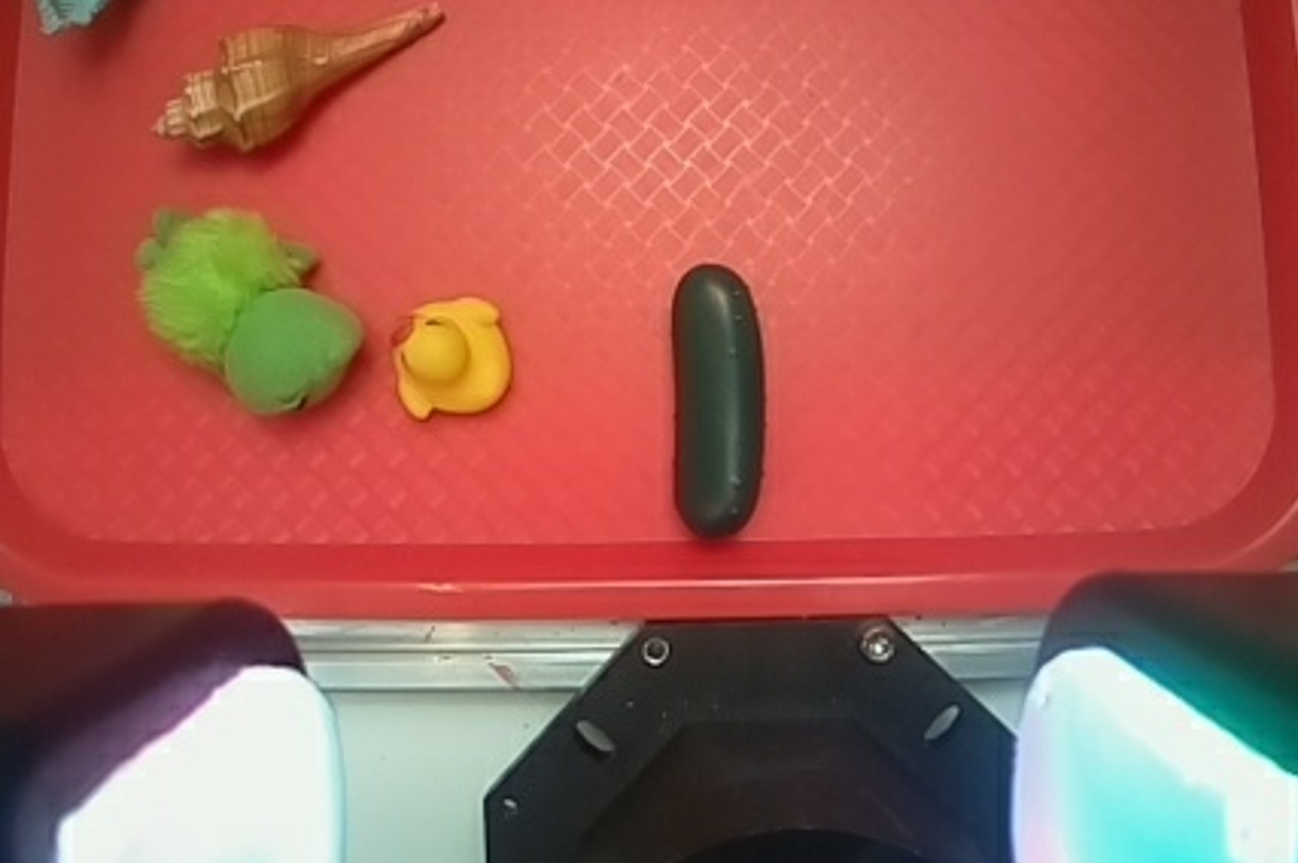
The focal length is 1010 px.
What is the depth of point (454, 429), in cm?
29.1
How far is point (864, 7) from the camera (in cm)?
30.1
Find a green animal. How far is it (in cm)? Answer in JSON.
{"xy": [250, 317], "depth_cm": 26.5}
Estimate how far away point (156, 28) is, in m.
0.30
